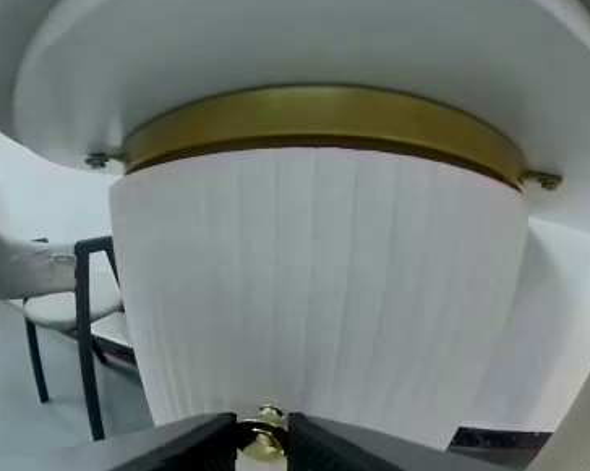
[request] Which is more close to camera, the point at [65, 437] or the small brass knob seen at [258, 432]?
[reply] small brass knob seen at [258, 432]
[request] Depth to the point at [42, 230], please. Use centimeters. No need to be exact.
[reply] 101
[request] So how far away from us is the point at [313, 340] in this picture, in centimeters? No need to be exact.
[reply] 9
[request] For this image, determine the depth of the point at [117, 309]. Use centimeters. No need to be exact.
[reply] 61
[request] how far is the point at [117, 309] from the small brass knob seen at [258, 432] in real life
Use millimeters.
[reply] 762
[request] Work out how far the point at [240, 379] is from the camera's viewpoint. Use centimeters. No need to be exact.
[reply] 10
